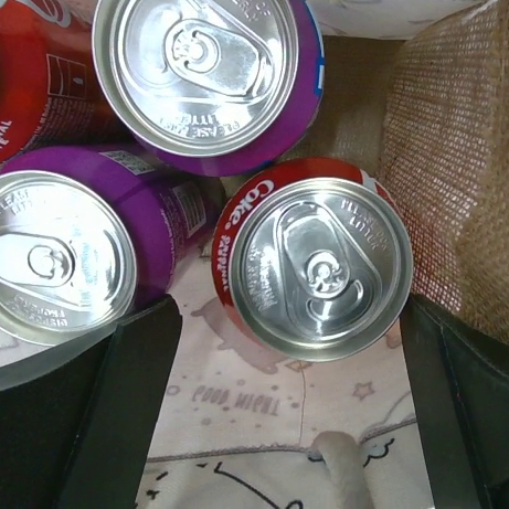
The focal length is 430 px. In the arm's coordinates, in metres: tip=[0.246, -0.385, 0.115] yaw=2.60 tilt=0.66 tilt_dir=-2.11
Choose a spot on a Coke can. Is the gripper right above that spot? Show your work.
Coke can: pixel (311, 260)
Going straight down, the gripper lands at: (288, 303)
Gap right in the image ≈ 0.007 m
Gap up in the image ≈ 0.021 m
Image right, in the arm's axes = (cos(yaw), sin(yaw)) = (cos(2.60), sin(2.60)) = (-0.857, 0.516)
Image up, in the arm's axes = (-sin(yaw), cos(yaw)) = (-0.516, -0.857)
Move = gap right × image right + gap up × image up = 0.007 × (-0.857, 0.516) + 0.021 × (-0.516, -0.857) = (-0.017, -0.014) m
Goal = tip + move = (0.246, -0.385) + (-0.017, -0.014) = (0.229, -0.399) m
Distance to move = √((-0.017)² + (-0.014)²) = 0.022 m
Lined up (within 0.02 m)? 0.022 ≥ 0.02, so no
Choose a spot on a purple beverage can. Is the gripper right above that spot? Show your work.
Purple beverage can: pixel (209, 64)
Going straight down, the gripper lands at: (288, 303)
Gap right in the image ≈ -0.020 m
Gap up in the image ≈ 0.073 m
Image right, in the arm's axes = (cos(yaw), sin(yaw)) = (cos(2.60), sin(2.60)) = (-0.857, 0.516)
Image up, in the arm's axes = (-sin(yaw), cos(yaw)) = (-0.516, -0.857)
Move = gap right × image right + gap up × image up = -0.020 × (-0.857, 0.516) + 0.073 × (-0.516, -0.857) = (-0.021, -0.073) m
Goal = tip + move = (0.246, -0.385) + (-0.021, -0.073) = (0.225, -0.458) m
Distance to move = √((-0.021)² + (-0.073)²) = 0.076 m
Lined up (within 0.02 m)? 0.076 ≥ 0.02, so no
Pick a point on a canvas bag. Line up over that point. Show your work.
Canvas bag: pixel (400, 94)
Going straight down, the gripper lands at: (288, 303)
Gap right in the image ≈ 0.048 m
Gap up in the image ≈ 0.077 m
Image right, in the arm's axes = (cos(yaw), sin(yaw)) = (cos(2.60), sin(2.60)) = (-0.857, 0.516)
Image up, in the arm's axes = (-sin(yaw), cos(yaw)) = (-0.516, -0.857)
Move = gap right × image right + gap up × image up = 0.048 × (-0.857, 0.516) + 0.077 × (-0.516, -0.857) = (-0.081, -0.041) m
Goal = tip + move = (0.246, -0.385) + (-0.081, -0.041) = (0.165, -0.426) m
Distance to move = √((-0.081)² + (-0.041)²) = 0.091 m
Lined up before moving (within 0.02 m)? 0.091 ≥ 0.02, so no
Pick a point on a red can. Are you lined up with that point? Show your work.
Red can: pixel (27, 94)
Going straight down, the gripper lands at: (288, 303)
Gap right in the image ≈ -0.074 m
Gap up in the image ≈ 0.067 m
Image right, in the arm's axes = (cos(yaw), sin(yaw)) = (cos(2.60), sin(2.60)) = (-0.857, 0.516)
Image up, in the arm's axes = (-sin(yaw), cos(yaw)) = (-0.516, -0.857)
Move = gap right × image right + gap up × image up = -0.074 × (-0.857, 0.516) + 0.067 × (-0.516, -0.857) = (0.029, -0.096) m
Goal = tip + move = (0.246, -0.385) + (0.029, -0.096) = (0.275, -0.481) m
Distance to move = √(0.029² + (-0.096)²) = 0.100 m
Lined up (within 0.02 m)? 0.100 ≥ 0.02, so no
